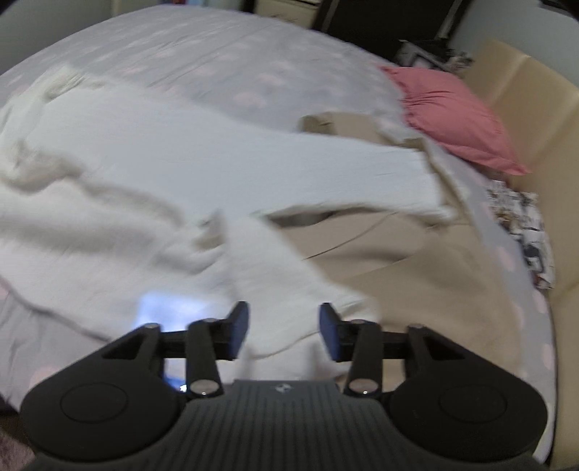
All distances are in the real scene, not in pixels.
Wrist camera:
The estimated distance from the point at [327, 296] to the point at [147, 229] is 21.3 cm.
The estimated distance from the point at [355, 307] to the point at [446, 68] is 176.1 cm.
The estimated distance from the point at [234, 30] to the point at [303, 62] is 36.6 cm.
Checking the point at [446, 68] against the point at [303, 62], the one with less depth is the point at [303, 62].
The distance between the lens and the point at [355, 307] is 19.8 cm.
